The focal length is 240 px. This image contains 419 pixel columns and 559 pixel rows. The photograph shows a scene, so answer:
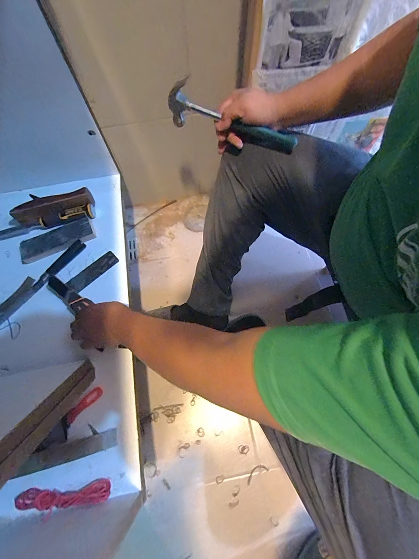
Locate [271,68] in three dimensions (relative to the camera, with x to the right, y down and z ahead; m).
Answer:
(0.110, -0.375, 0.420)

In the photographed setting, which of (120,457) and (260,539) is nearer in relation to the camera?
(120,457)

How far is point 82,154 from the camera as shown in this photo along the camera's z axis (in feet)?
2.025

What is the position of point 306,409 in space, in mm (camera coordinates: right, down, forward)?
(69, 92, 168)

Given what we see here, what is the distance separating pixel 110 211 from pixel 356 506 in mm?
747

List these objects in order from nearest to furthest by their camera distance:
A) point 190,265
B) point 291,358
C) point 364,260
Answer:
1. point 291,358
2. point 364,260
3. point 190,265

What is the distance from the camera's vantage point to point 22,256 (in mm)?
588

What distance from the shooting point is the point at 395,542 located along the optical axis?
26.4cm

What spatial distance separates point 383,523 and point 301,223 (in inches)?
18.79

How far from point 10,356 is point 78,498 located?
1.025ft

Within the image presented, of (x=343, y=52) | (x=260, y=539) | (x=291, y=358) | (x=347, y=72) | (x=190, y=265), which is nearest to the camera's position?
(x=291, y=358)

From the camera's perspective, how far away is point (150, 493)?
0.550 meters

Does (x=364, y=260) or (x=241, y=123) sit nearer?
(x=364, y=260)

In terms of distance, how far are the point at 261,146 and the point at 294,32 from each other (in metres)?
0.164

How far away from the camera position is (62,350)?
1.689ft

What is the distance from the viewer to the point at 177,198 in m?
0.855

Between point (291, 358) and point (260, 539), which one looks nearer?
point (291, 358)

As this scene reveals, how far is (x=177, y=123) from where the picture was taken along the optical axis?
48.1 cm

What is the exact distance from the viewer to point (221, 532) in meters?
0.521

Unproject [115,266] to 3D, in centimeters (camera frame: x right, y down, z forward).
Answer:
(-23.4, -3.2, 59.1)

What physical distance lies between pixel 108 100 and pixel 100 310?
1.527ft

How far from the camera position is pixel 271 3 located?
1.141 feet

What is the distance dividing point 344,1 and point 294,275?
1.894ft
